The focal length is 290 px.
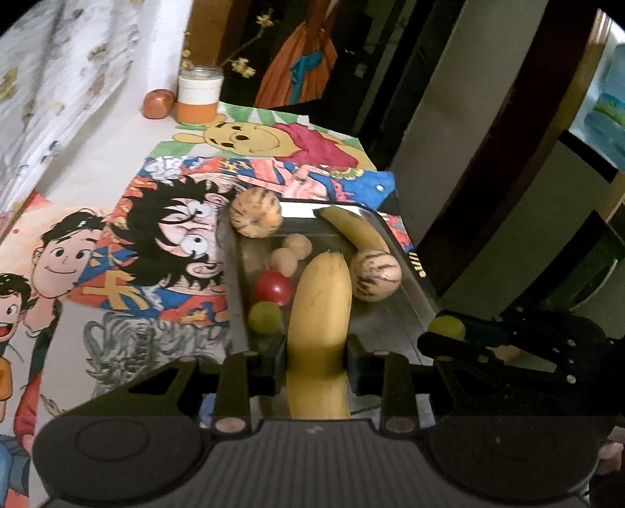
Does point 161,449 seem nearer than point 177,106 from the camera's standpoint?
Yes

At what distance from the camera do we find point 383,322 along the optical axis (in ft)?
0.905

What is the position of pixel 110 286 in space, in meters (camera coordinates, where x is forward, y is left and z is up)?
(0.207, 0.179, -0.014)

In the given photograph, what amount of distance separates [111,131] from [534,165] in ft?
3.324

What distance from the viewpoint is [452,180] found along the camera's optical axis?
112.0cm

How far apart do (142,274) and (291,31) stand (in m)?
0.909

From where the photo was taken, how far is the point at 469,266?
2.909ft

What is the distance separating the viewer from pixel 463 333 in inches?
7.41

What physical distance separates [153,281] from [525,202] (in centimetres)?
89.6

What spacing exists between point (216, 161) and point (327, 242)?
20.0 cm

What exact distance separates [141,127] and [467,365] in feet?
1.895

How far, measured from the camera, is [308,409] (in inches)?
5.17

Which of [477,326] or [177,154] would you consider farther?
[177,154]

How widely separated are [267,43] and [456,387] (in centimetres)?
92.7

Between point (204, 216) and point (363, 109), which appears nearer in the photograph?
point (204, 216)

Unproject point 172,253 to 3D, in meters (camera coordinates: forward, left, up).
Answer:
(0.258, 0.140, 0.017)

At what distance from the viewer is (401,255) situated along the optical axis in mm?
333

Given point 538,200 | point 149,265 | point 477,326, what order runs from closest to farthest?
point 477,326 → point 149,265 → point 538,200

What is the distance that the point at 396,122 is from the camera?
78.29 inches

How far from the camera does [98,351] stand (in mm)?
166

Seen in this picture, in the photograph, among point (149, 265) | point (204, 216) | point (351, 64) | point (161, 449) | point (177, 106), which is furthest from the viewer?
point (351, 64)

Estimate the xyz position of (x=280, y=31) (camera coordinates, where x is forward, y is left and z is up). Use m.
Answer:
(0.651, 0.108, 0.725)

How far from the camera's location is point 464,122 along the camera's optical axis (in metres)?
1.045
